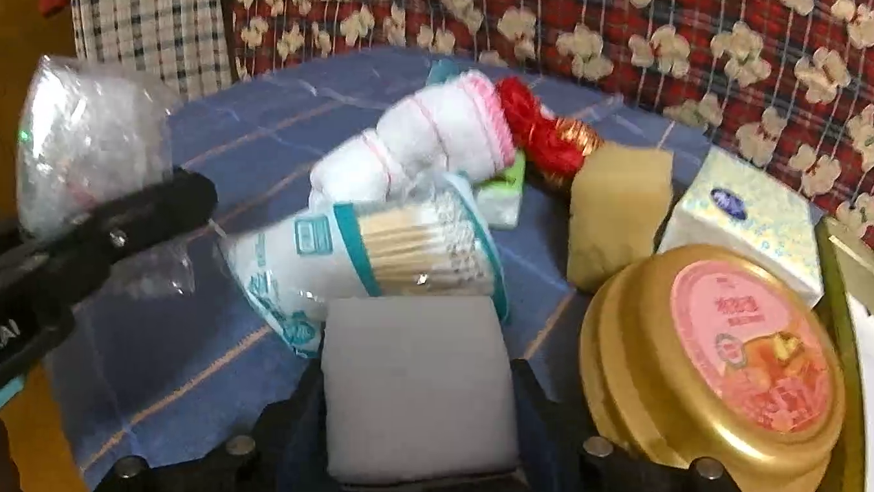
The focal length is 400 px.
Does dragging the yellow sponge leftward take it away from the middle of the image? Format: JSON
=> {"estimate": "no"}
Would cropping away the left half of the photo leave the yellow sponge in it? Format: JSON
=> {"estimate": "yes"}
